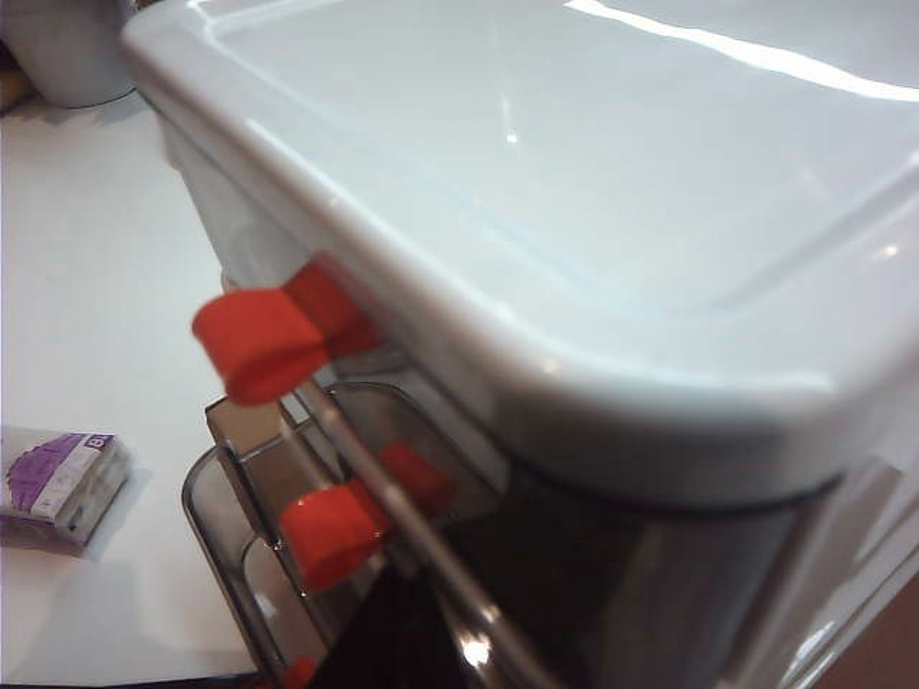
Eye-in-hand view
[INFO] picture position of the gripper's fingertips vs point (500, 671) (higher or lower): higher
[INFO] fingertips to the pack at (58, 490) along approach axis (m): 0.162
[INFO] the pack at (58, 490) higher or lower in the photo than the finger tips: higher
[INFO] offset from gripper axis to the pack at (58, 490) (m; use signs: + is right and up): (-0.189, -0.141)
